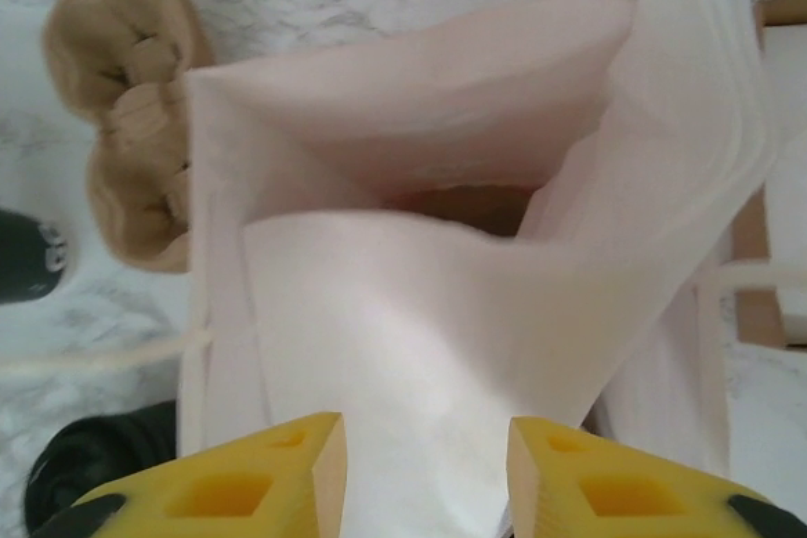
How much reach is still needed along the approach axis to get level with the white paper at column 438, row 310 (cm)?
5.1 cm.
